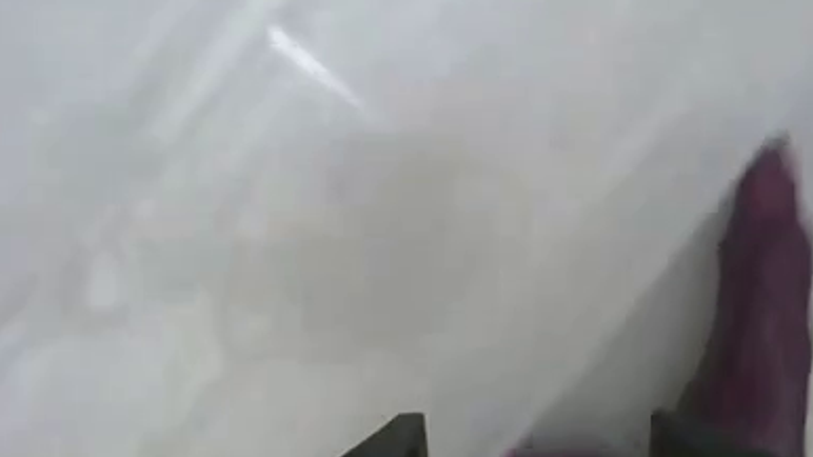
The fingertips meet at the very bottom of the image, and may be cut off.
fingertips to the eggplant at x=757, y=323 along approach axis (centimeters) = 6.8
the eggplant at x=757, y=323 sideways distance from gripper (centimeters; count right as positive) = 6.3
